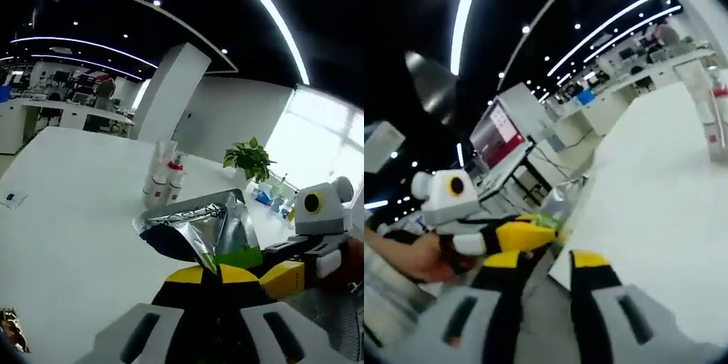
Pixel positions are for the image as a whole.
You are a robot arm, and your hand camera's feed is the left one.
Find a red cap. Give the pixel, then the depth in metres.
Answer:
(175, 166), 0.430 metres

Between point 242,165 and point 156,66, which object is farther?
point 156,66

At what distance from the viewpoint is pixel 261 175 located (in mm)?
1121

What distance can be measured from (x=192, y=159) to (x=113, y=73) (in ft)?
18.764

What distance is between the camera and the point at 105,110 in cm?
282.9

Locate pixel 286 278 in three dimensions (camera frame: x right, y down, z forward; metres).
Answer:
(0.070, 0.067, 0.078)

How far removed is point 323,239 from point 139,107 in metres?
3.256

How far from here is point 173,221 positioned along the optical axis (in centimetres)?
11.7

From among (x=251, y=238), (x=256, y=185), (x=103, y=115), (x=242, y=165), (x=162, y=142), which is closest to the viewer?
(x=251, y=238)

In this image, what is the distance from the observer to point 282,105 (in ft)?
6.924

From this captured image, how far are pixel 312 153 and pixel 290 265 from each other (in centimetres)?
253.5

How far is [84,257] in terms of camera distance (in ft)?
0.696

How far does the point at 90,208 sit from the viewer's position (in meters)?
0.330

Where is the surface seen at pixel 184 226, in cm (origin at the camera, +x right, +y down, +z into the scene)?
(0.1, 3.3, 11.3)

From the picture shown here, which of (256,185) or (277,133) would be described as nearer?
(256,185)

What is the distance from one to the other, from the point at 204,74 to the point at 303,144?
2.972m

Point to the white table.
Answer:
[73, 227]

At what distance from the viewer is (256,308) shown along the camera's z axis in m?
0.046

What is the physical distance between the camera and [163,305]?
6.1 centimetres
